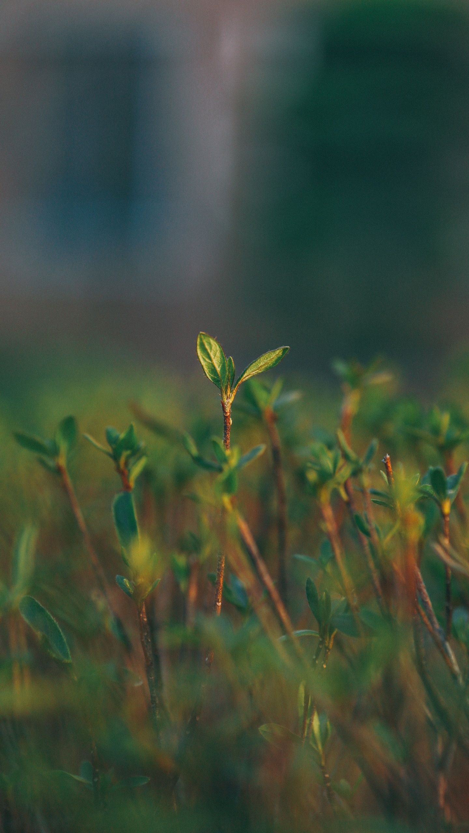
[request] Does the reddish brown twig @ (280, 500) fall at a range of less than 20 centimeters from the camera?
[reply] no
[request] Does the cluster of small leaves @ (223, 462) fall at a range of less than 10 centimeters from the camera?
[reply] no
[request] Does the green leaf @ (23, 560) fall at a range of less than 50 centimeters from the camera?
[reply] yes
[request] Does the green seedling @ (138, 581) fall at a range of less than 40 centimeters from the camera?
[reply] yes
